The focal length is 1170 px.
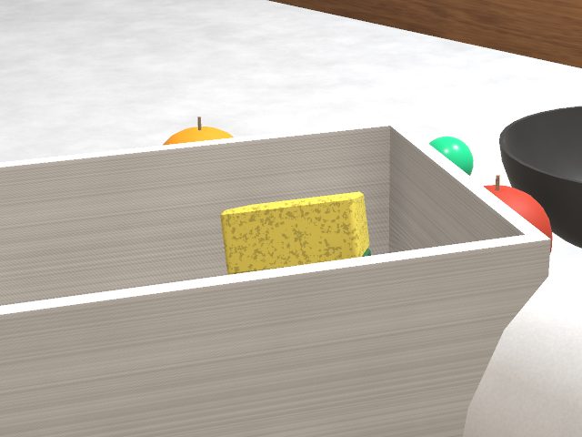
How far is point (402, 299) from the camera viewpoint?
1.754ft

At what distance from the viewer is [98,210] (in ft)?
2.239

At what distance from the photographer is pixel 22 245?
2.222ft

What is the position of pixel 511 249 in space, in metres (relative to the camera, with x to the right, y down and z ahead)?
(0.102, 0.014, 0.541)

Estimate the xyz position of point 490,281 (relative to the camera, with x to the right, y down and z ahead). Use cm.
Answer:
(9.3, 2.9, 54.4)

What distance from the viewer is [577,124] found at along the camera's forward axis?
91.4cm

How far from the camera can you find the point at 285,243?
571mm

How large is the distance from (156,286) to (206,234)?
0.201 m

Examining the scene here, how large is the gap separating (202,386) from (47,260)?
0.199 metres

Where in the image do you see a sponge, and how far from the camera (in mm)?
[295,232], 570 mm

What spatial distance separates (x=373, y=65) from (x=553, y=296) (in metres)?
1.015

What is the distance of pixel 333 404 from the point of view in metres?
0.545

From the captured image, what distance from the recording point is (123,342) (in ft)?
1.653

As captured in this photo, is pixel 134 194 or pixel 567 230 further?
pixel 567 230

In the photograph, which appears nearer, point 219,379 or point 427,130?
point 219,379

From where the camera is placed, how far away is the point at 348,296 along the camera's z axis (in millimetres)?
526

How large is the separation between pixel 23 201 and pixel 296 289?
22.0 cm
